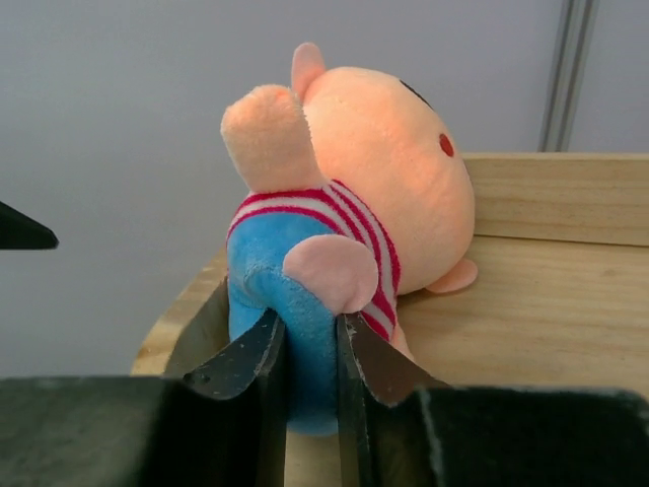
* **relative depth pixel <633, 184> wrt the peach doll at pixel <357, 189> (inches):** 2.1
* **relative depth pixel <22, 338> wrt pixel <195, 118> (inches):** 4.7
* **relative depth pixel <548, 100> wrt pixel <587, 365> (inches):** 16.4
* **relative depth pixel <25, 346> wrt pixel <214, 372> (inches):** 22.3
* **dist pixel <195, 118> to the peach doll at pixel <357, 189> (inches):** 16.7
